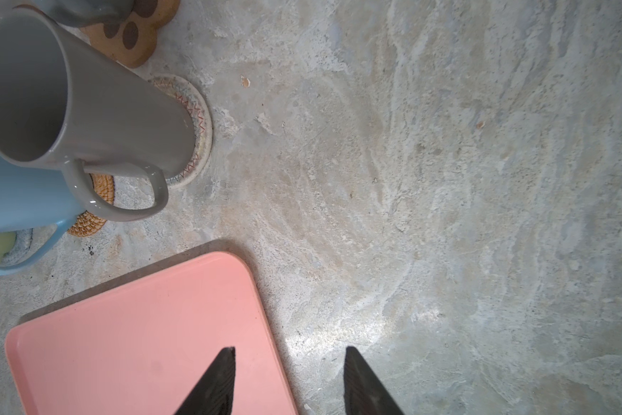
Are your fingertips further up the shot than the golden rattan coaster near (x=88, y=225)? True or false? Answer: False.
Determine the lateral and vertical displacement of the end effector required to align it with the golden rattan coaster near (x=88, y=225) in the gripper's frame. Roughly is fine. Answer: 23cm to the left, then 4cm down.
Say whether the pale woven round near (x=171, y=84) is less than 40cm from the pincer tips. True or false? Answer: True.
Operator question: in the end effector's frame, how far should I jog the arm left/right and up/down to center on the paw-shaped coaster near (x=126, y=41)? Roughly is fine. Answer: 16cm to the left, then 13cm up.
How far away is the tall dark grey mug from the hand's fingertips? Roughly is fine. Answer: Roughly 16cm.
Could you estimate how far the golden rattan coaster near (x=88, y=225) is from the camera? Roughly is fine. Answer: Roughly 29cm.
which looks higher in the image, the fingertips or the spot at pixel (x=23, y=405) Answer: The fingertips.
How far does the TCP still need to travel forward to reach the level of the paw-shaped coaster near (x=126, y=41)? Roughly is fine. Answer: Roughly 24cm.
